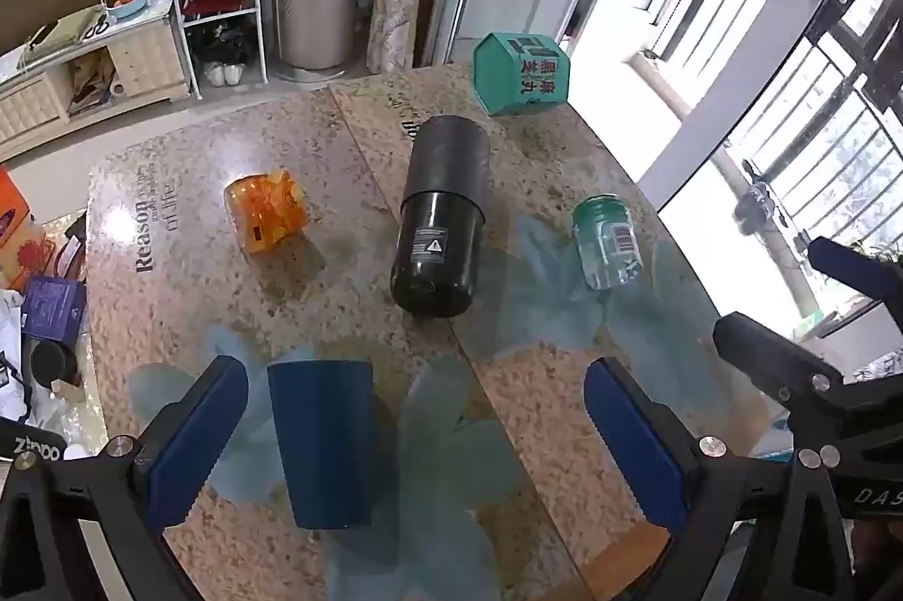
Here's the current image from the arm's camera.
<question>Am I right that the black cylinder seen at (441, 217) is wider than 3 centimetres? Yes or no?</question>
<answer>yes</answer>
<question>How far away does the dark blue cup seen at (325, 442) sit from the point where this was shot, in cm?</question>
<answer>22.1 centimetres</answer>
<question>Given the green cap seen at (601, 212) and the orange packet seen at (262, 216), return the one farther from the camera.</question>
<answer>the green cap</answer>
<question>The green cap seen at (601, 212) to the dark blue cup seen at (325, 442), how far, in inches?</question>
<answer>12.3 inches</answer>
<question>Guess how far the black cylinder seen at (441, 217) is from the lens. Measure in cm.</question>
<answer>31.0 centimetres</answer>
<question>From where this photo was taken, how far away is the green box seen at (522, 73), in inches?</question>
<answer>16.4 inches</answer>
